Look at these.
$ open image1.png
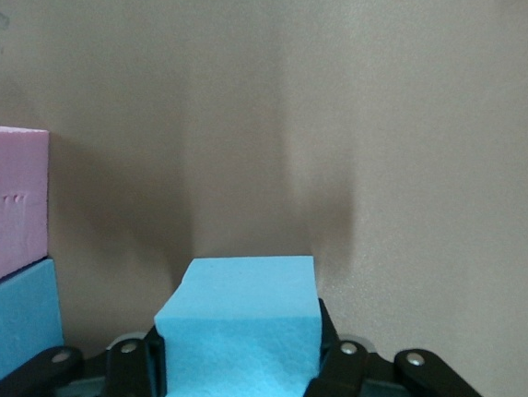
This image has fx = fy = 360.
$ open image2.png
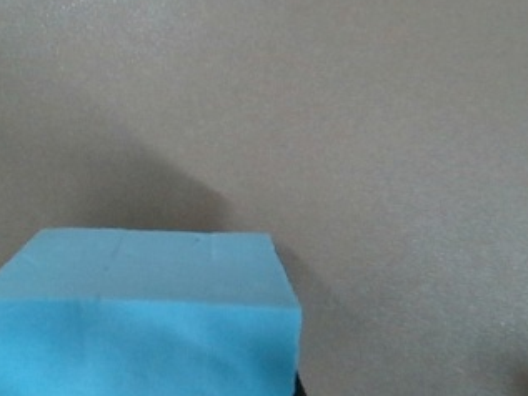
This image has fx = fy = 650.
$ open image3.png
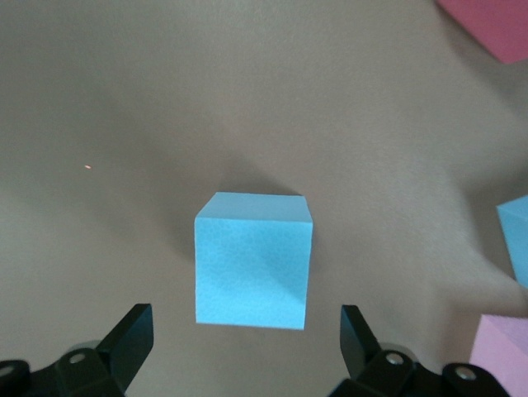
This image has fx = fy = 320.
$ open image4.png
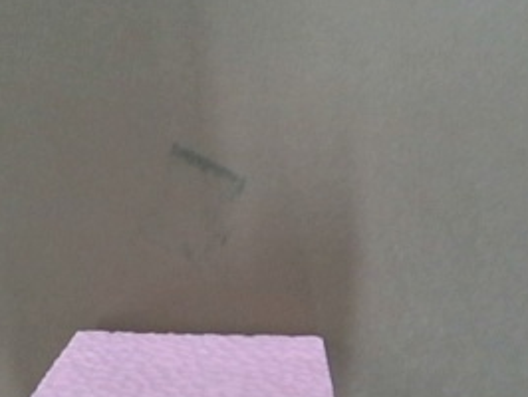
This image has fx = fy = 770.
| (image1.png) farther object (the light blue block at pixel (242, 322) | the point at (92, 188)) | The point at (92, 188) |
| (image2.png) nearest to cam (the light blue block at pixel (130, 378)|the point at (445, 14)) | The light blue block at pixel (130, 378) |
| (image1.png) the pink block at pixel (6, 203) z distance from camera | 0.150 m |
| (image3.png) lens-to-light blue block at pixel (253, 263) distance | 0.155 m |
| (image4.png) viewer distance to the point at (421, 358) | 0.189 m |
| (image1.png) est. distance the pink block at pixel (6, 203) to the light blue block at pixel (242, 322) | 0.112 m |
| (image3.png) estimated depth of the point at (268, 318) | 0.161 m |
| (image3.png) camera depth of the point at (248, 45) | 0.193 m |
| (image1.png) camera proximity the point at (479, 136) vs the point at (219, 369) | The point at (219, 369) |
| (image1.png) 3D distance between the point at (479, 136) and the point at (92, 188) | 0.184 m |
